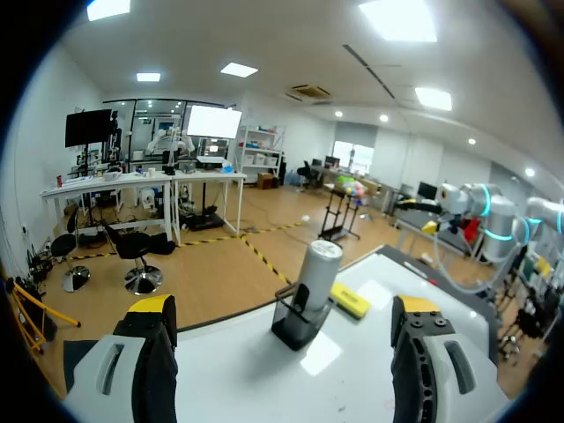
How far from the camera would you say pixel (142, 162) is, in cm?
212.4 centimetres.

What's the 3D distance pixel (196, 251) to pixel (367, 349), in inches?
71.7 inches.

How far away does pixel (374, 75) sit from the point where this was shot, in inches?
79.3 inches.

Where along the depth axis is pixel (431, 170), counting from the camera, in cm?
335.2 centimetres.

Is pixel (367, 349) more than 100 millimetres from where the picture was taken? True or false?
True.

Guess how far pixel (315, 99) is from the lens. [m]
4.026 metres.

